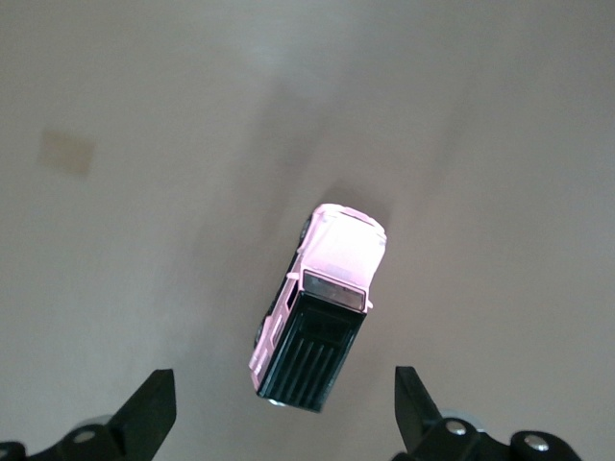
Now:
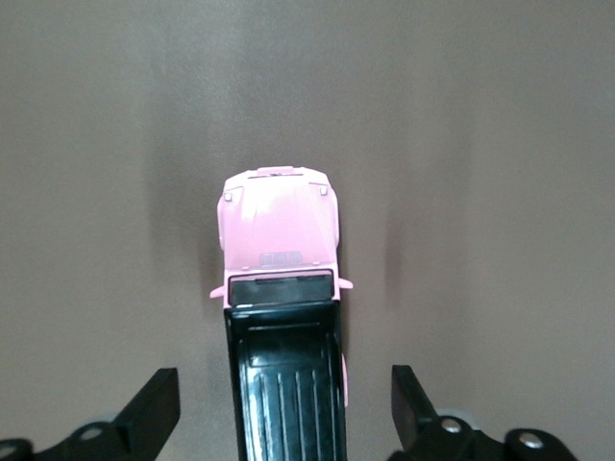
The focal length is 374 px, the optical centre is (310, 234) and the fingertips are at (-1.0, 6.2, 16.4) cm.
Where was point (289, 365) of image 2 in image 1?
[321, 340]
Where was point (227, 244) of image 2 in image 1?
[310, 248]
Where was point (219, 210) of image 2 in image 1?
[313, 223]
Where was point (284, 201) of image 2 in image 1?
[356, 238]
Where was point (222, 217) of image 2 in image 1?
[313, 229]
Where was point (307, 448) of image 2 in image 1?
[304, 390]
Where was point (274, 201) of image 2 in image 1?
[350, 235]
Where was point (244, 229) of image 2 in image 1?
[325, 244]
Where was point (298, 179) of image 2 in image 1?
[370, 227]
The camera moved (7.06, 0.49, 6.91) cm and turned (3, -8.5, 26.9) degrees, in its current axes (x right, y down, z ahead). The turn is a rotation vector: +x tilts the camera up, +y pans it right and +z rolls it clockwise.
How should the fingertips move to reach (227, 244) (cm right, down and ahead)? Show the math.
In image 1: (310, 248)
Lens distortion: small
Corrected for the turn = (310, 248) rotated by (-3, 8.5, -26.9) degrees = (375, 253)
Parallax in x = 375 - 227 = 148 px
Pixels from centre = 375 - 310 = 65 px
Depth = (focal length * move right - pixels from centre * move ahead) / parallax = (374 * 7.06 - 65 * 6.91) / 148 = (2640.44 - 449.15) / 148 = 2191.29 / 148 = 14.8 cm
Right of the camera = (x - centre x) * depth / focal length = (227 - 310) * 14.8 / 374 = -3.3 cm
Down from the camera = (y - centre y) * depth / focal length = (244 - 234) * 14.8 / 374 = 0.4 cm
Offset = (right, down, depth) - fingertips = (-3.3, 0.4, 14.8) - (-1.0, 6.2, 16.4) = (-2.3, -5.8, -1.6) cm
Would the fingertips close on that exact spot? no
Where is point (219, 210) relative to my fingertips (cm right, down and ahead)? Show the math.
In image 1: (313, 223)
Lens distortion: small
Corrected for the turn = (313, 223) rotated by (-3, 8.5, -26.9) degrees = (366, 229)
Parallax in x = 366 - 219 = 147 px
Pixels from centre = 366 - 310 = 56 px
Depth = (focal length * move right - pixels from centre * move ahead) / parallax = (374 * 7.06 - 56 * 6.91) / 147 = (2640.44 - 386.96) / 147 = 2253.48 / 147 = 15.3 cm
Right of the camera = (x - centre x) * depth / focal length = (219 - 310) * 15.3 / 374 = -3.7 cm
Down from the camera = (y - centre y) * depth / focal length = (210 - 234) * 15.3 / 374 = -1.0 cm
Offset = (right, down, depth) - fingertips = (-3.7, -1.0, 15.3) - (-1.0, 6.2, 16.4) = (-2.7, -7.2, -1.1) cm
Would the fingertips close on that exact spot? no
